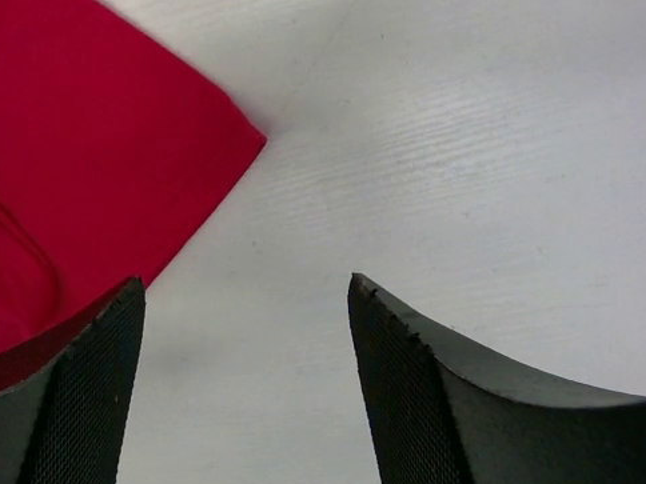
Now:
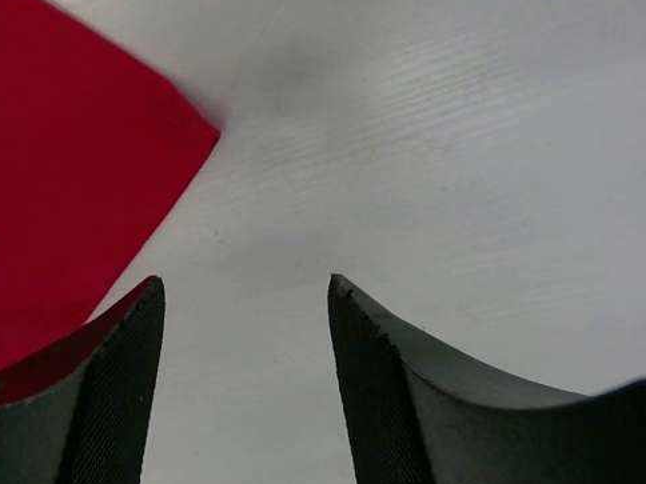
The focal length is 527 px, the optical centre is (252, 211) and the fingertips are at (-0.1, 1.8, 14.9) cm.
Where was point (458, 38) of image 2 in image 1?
[487, 78]
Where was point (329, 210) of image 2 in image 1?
[360, 227]
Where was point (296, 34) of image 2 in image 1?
[345, 65]
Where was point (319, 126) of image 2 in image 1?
[358, 149]
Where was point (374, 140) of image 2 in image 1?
[406, 165]
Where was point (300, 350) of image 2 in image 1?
[325, 362]
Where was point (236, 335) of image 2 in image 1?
[263, 344]
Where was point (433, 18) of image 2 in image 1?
[465, 59]
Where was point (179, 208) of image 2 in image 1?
[221, 216]
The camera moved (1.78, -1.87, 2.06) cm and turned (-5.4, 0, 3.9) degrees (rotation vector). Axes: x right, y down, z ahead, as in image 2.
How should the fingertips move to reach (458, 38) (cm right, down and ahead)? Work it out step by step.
Same point in image 1: (487, 78)
Lens distortion: small
Corrected for the turn = (487, 78) rotated by (5.4, 0, -3.9) degrees = (483, 7)
Parallax in y = 7 − 38 = -31 px
Pixels from centre = 7 − 211 = -204 px
Depth = (focal length × move down − pixels from centre × move ahead) / parallax = (527 × (-1.87) − (-204) × 2.06) / (-31) = (-985.49 − (-420.24)) / (-31) = -565.25 / (-31) = 18.2 cm
Right of the camera = (x − centre x) × depth / focal length = (458 − 252) × 18.2 / 527 = 7.1 cm
Down from the camera = (y − centre y) × depth / focal length = (38 − 211) × 18.2 / 527 = -6.0 cm
From the fingertips = (right, down, depth) − fingertips = (7.1, -6.0, 18.2) − (-0.1, 1.8, 14.9) = (7.2, -7.8, 3.3) cm
Would closing now pinch that exact spot? no
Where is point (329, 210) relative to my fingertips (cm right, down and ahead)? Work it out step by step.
Same point in image 1: (360, 227)
Lens distortion: small
Corrected for the turn = (360, 227) rotated by (5.4, 0, -3.9) degrees = (359, 170)
Parallax in y = 170 − 210 = -40 px
Pixels from centre = 170 − 211 = -41 px
Depth = (focal length × move down − pixels from centre × move ahead) / parallax = (527 × (-1.87) − (-41) × 2.06) / (-40) = (-985.49 − (-84.46)) / (-40) = -901.03 / (-40) = 22.5 cm
Right of the camera = (x − centre x) × depth / focal length = (329 − 252) × 22.5 / 527 = 3.3 cm
Down from the camera = (y − centre y) × depth / focal length = (210 − 211) × 22.5 / 527 = 0.0 cm
From the fingertips = (right, down, depth) − fingertips = (3.3, 0.0, 22.5) − (-0.1, 1.8, 14.9) = (3.4, -1.8, 7.6) cm
Would closing now pinch that exact spot? no
